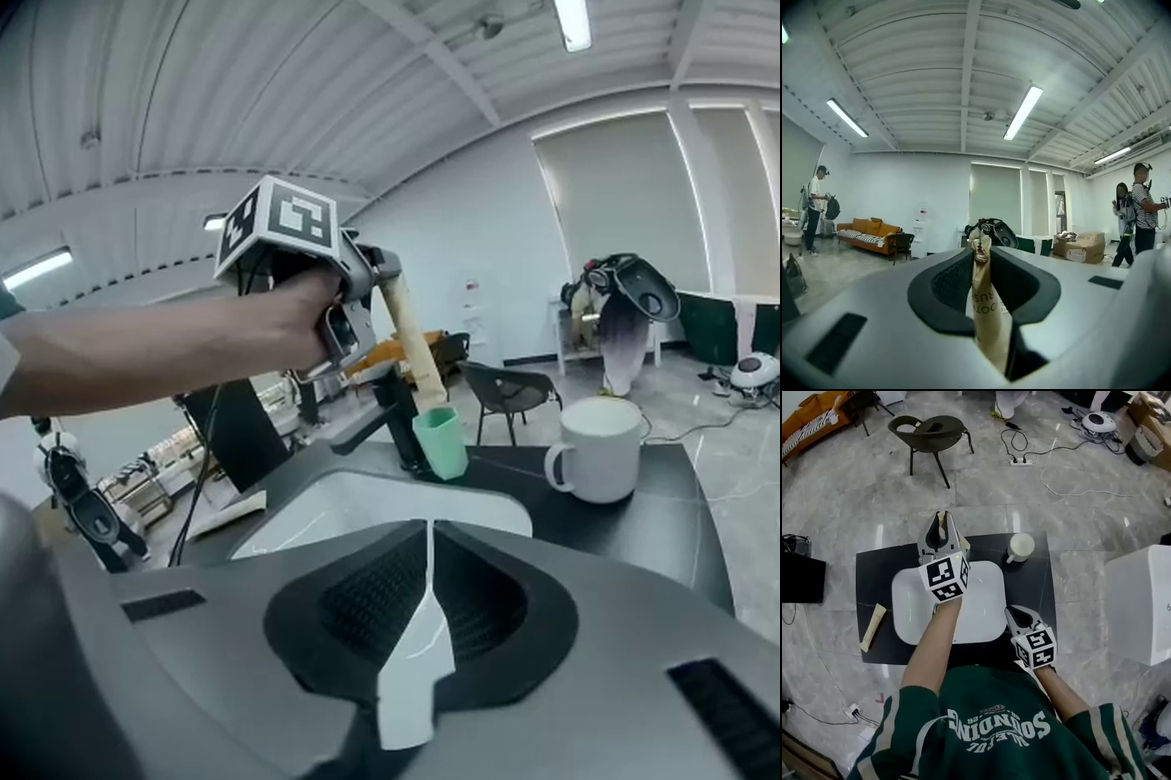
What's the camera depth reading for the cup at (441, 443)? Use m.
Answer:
0.32 meters from the camera.
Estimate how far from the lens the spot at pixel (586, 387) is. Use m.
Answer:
About 1.74 meters.
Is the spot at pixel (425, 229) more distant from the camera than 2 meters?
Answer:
yes
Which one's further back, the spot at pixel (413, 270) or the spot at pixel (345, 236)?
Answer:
The spot at pixel (413, 270) sits farther back.
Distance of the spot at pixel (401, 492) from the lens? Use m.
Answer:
0.39 meters.
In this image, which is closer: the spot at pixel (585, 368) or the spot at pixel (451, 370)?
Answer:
The spot at pixel (585, 368) sits closer.
